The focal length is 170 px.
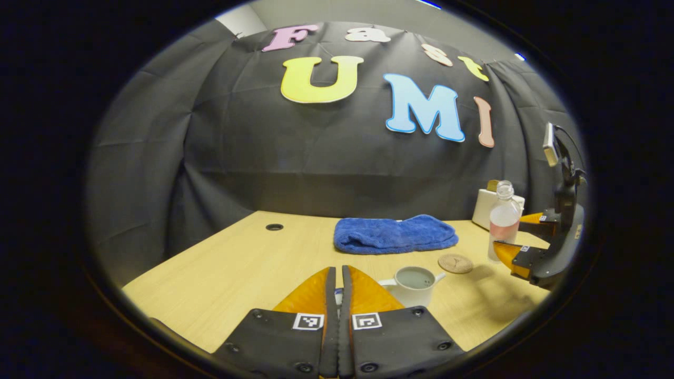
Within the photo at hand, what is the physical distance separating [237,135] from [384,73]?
69.3 cm

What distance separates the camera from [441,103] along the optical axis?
0.543m

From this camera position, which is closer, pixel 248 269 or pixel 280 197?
pixel 248 269

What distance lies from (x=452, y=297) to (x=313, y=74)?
35.48 inches

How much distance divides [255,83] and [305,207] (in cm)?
65.4

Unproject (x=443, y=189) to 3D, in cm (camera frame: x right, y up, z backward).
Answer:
(45.4, 2.5, -62.1)

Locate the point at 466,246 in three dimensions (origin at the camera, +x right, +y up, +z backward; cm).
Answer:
(39.3, -17.8, -38.2)

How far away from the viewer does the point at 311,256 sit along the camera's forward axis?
362 mm

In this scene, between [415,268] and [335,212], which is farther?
[335,212]

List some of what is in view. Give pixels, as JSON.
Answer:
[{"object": "teapot", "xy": [413, 285]}]

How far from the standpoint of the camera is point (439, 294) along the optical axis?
0.695ft

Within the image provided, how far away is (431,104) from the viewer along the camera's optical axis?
1.805 ft

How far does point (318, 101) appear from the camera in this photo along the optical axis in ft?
1.796

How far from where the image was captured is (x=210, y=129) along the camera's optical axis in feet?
1.696

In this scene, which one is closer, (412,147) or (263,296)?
(263,296)

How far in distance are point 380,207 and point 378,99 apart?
19.49 inches

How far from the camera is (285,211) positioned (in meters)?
0.658

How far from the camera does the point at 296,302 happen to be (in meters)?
0.079
